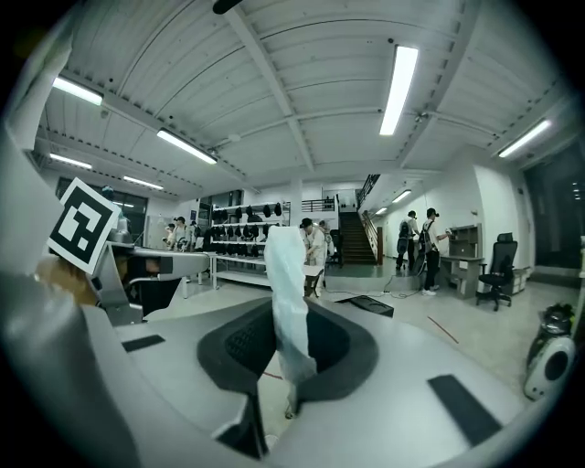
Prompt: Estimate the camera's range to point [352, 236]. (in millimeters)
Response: Around 4697 millimeters.

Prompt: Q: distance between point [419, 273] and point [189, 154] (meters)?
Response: Just about 5.601 meters.

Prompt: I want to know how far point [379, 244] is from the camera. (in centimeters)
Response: Somewhere near 396.4 centimeters.

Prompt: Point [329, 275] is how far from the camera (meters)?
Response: 2.924 meters or so.

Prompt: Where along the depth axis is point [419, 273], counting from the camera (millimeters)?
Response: Approximately 2348 millimeters.

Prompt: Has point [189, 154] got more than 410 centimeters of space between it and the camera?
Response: no

